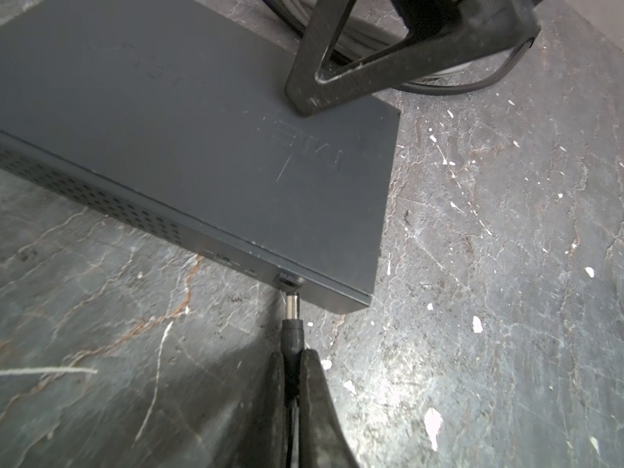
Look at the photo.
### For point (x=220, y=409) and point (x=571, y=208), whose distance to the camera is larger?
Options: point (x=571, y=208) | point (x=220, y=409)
point (x=571, y=208)

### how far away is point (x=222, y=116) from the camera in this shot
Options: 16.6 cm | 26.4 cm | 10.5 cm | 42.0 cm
10.5 cm

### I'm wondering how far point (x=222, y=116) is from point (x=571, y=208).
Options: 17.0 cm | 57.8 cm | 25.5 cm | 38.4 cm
25.5 cm

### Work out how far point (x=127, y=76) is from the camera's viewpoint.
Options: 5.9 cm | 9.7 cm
9.7 cm

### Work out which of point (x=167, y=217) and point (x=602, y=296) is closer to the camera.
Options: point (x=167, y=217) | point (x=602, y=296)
point (x=167, y=217)

